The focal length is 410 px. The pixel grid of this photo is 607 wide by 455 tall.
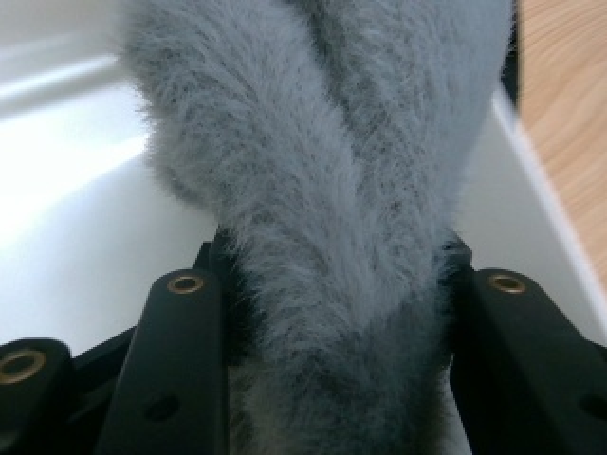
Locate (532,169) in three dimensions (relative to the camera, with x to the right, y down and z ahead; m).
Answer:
(0.144, -0.036, 0.261)

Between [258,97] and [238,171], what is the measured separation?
0.048 ft

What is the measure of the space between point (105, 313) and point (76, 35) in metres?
0.13

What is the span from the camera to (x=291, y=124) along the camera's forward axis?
78mm

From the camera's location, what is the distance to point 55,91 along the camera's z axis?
0.18 metres

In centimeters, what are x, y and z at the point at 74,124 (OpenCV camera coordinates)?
(-10.0, -4.5, 17.8)

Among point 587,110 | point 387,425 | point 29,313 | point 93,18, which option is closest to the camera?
point 387,425

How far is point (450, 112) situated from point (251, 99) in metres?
0.04

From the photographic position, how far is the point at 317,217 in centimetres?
7.7

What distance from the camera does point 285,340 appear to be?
78mm

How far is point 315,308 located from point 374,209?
22mm

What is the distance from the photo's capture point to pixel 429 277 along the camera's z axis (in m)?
0.08

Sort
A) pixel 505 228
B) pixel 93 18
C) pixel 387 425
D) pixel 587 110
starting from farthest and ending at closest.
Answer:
pixel 587 110
pixel 505 228
pixel 93 18
pixel 387 425

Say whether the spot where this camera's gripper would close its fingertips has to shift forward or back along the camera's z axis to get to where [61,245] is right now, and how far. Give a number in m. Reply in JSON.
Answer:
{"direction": "forward", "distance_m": 0.056}

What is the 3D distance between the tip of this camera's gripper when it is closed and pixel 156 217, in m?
0.10

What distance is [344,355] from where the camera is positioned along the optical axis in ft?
0.25

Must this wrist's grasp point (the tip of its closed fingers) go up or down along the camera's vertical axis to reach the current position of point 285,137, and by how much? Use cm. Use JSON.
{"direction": "up", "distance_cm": 1.9}

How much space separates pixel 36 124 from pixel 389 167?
165 millimetres

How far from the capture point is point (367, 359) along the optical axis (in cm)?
7.6

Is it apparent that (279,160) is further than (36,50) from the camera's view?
No

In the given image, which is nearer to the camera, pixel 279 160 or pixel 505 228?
pixel 279 160

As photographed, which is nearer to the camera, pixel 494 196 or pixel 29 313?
pixel 29 313

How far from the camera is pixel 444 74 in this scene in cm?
8.0

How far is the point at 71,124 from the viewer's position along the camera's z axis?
17.8 centimetres

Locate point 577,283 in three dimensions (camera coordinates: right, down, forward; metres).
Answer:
(0.169, 0.035, 0.256)

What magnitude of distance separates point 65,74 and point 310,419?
0.596 feet

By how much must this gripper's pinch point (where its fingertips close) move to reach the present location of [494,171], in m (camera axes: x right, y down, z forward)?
(0.107, -0.036, 0.138)
